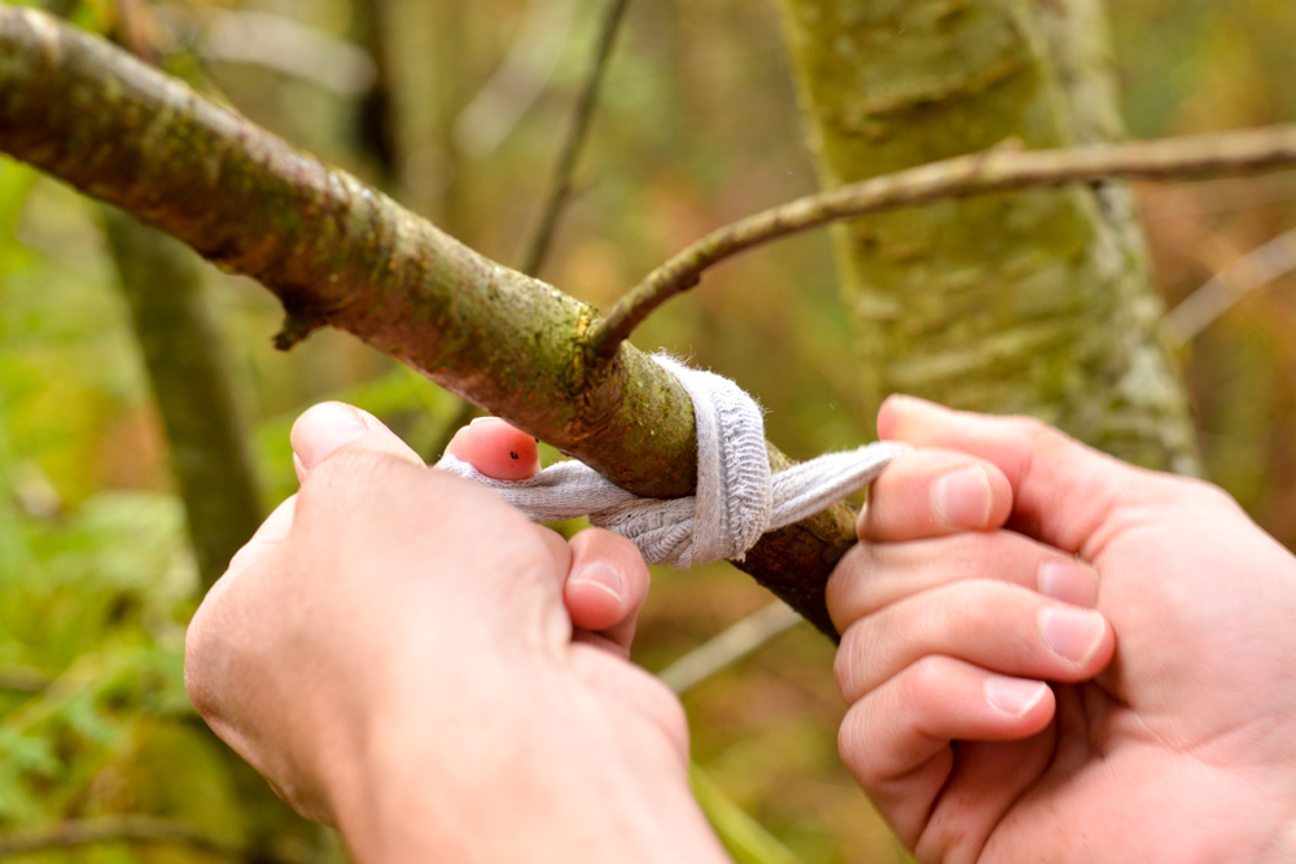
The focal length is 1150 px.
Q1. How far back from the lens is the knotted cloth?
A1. 0.300 m

